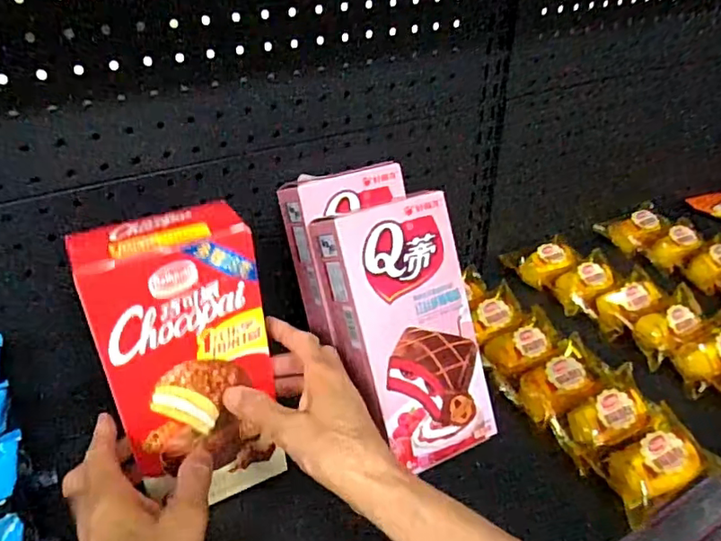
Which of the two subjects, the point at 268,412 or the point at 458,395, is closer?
the point at 268,412

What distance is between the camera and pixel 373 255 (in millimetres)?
463

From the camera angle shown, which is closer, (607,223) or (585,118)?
(585,118)

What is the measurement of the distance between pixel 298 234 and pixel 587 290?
384 millimetres

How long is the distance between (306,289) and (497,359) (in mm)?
219

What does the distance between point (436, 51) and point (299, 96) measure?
151mm

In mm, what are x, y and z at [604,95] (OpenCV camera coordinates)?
(314, -225, 734)

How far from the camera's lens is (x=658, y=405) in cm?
54.8

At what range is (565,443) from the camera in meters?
0.520

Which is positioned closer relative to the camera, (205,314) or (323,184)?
(205,314)

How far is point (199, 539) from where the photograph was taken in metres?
0.333

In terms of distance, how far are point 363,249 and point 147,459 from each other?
23.3cm

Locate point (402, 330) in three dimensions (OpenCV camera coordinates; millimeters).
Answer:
(35, 50, 475)

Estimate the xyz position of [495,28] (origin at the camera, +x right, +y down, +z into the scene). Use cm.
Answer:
(13.8, -24.8, 58.2)

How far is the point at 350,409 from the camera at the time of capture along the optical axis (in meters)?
0.383

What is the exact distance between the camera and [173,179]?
48.3 cm

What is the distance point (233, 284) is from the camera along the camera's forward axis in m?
0.410

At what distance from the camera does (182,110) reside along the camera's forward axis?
1.521ft

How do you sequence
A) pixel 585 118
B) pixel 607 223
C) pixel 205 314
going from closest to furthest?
pixel 205 314
pixel 585 118
pixel 607 223

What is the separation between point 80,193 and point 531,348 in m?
0.461

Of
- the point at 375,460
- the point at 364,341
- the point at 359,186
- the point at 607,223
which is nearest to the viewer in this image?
the point at 375,460

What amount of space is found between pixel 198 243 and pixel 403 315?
0.592 ft

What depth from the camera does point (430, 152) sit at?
615 mm
